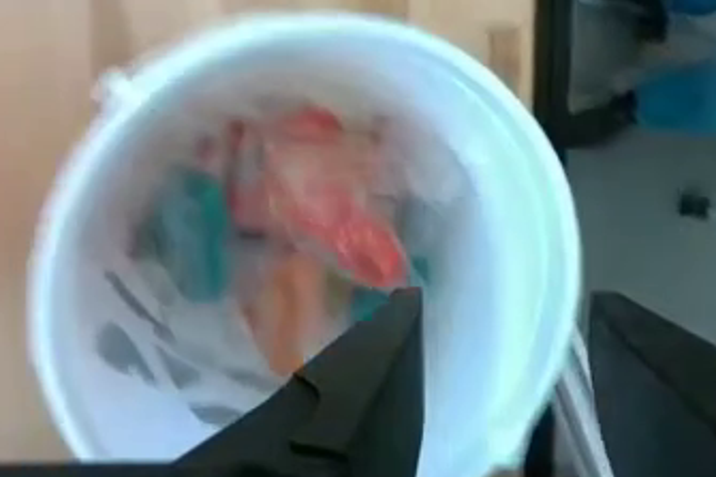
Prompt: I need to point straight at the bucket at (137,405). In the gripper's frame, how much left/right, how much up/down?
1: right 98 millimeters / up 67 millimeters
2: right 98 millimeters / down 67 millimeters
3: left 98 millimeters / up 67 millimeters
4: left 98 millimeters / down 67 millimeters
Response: 4

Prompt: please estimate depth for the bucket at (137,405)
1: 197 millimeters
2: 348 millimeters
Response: 1

